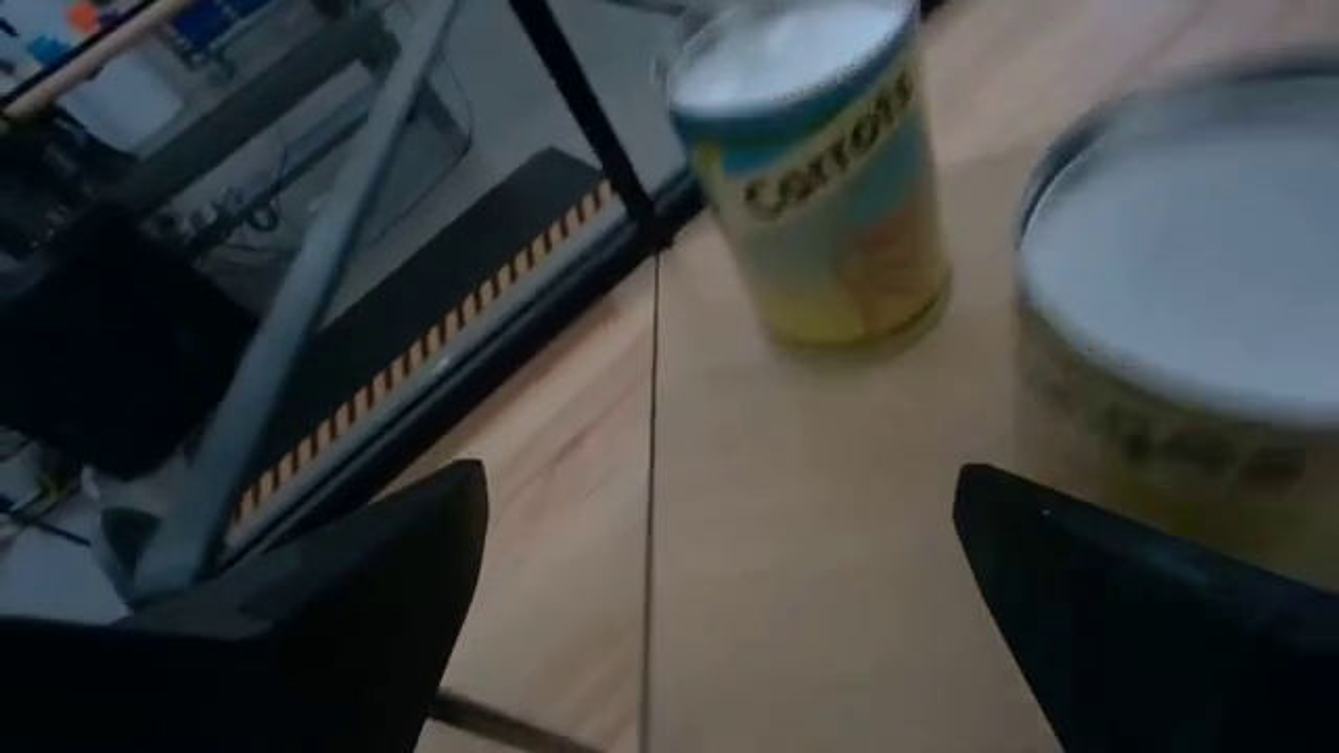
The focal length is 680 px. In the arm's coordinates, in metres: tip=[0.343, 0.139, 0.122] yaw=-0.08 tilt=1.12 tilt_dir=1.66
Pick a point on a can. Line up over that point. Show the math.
Can: pixel (787, 74)
Going straight down, the gripper lands at: (835, 681)
Offset right in the image ~ 0.024 m (measured in the arm's xy plane; from this camera angle, the point appears left of the landing spot)
Offset up in the image ~ 0.108 m
Image right, in the arm's axes = (cos(yaw), sin(yaw)) = (cos(-0.08), sin(-0.08)) = (0.997, -0.080)
Image up, in the arm's axes = (-sin(yaw), cos(yaw)) = (0.080, 0.997)
Move = offset right * image right + offset up * image up = 0.024 * (0.997, -0.080) + 0.108 * (0.080, 0.997) = (0.033, 0.106) m
Goal = tip + move = (0.343, 0.139) + (0.033, 0.106) = (0.376, 0.245) m
Length of the move = sqrt(0.033**2 + 0.106**2) = 0.111 m
Lined up before moving (within 0.02 m)? 0.111 >= 0.02, so no
